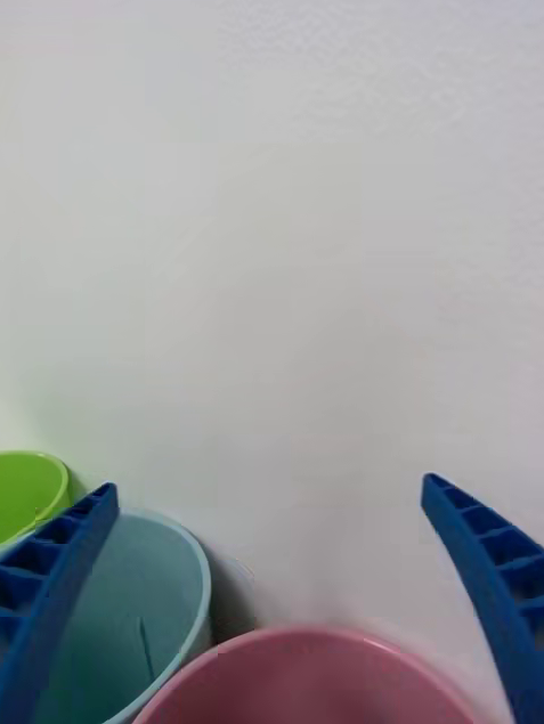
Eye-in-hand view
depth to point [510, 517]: 176 millimeters.
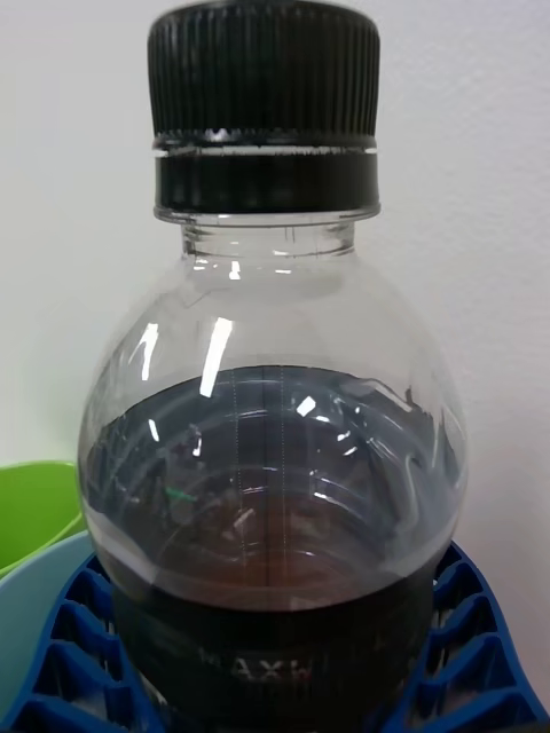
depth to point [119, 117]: 253 millimeters.
